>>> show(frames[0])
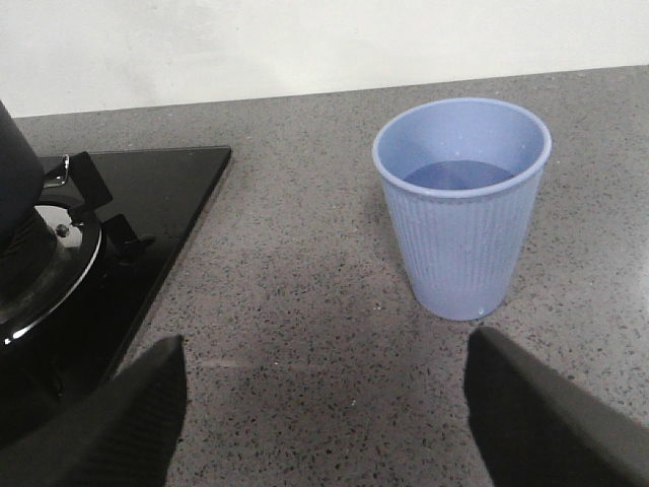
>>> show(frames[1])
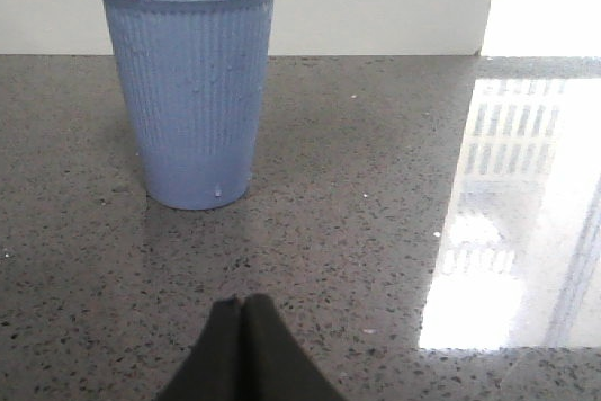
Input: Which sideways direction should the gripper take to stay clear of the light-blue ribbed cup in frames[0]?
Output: left
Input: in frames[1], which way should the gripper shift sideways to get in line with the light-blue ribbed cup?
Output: left
